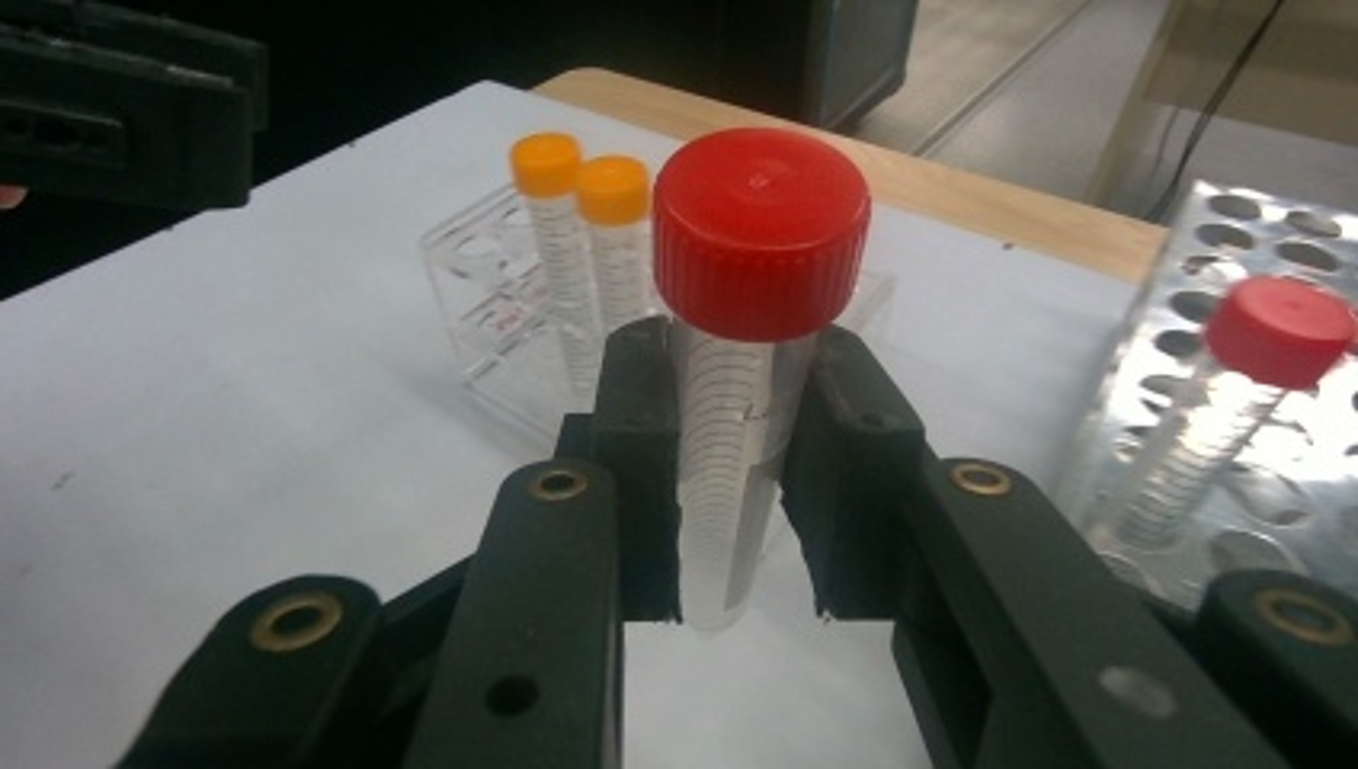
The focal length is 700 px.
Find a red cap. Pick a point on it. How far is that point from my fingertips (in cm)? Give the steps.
Where the fingertips would meet: pixel (733, 438), depth ≈ 11.2 cm
Red cap: pixel (760, 206), depth ≈ 6.4 cm
Ahead = object depth - fingertip depth = 6.4 - 11.2 = -4.8 cm
Right of the fingertips ≈ -0.1 cm
Down from the fingertips ≈ -2.5 cm
Total distance = sqrt(ahead^2 + right^2 + down^2) = sqrt((-4.8)^2 + (-0.1)^2 + (-2.5)^2) = 5.4 cm
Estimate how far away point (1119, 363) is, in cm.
20.6
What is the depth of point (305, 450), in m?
0.281
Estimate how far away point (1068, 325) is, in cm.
32.0
